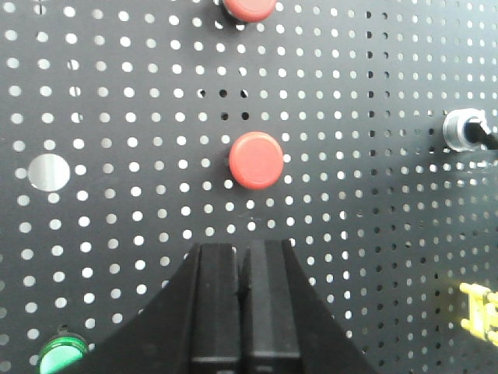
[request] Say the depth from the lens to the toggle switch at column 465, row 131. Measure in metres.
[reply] 0.326
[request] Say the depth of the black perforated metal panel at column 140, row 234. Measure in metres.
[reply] 0.248
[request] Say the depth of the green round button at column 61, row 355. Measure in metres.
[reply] 0.219
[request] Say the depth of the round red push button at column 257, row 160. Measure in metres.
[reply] 0.251
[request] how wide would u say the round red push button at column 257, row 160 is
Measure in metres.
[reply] 0.038
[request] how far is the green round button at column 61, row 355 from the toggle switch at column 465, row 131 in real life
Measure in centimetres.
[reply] 33.9
